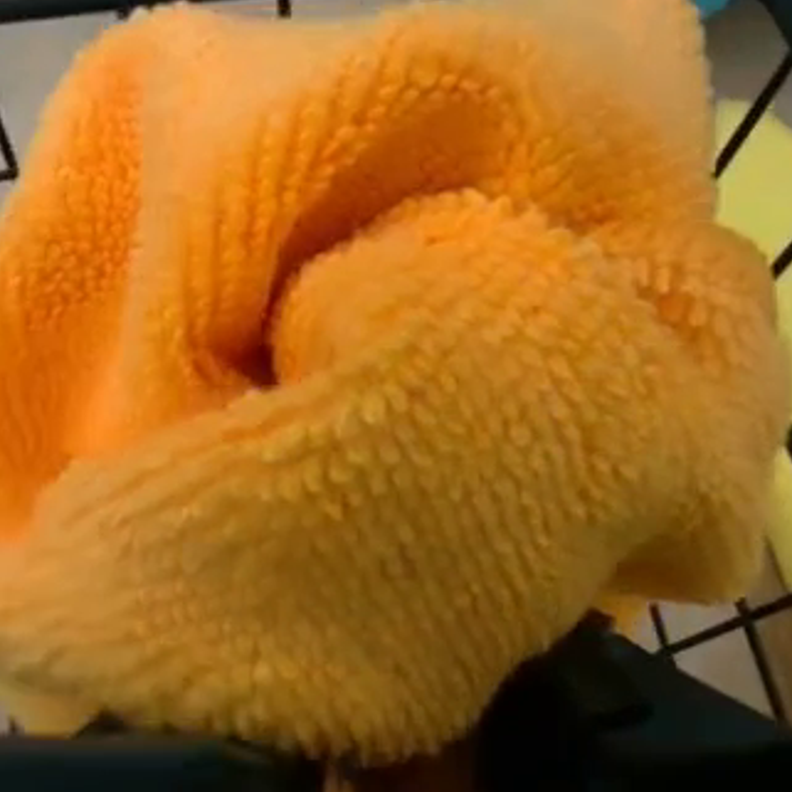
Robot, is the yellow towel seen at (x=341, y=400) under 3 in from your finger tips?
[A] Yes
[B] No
[A] Yes
